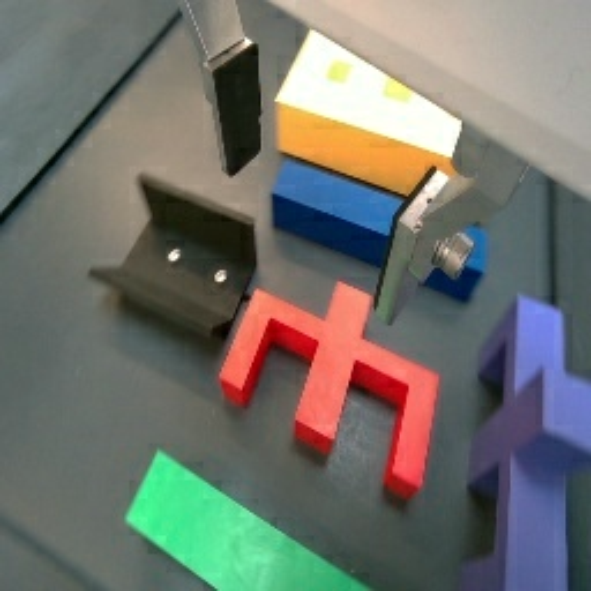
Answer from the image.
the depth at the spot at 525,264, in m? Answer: approx. 0.357 m
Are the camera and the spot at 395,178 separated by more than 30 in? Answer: no
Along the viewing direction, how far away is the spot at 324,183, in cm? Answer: approx. 35.3 cm
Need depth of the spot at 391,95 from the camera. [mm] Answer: approx. 384 mm
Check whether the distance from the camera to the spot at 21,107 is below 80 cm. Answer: yes
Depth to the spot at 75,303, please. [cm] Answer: approx. 33.7 cm
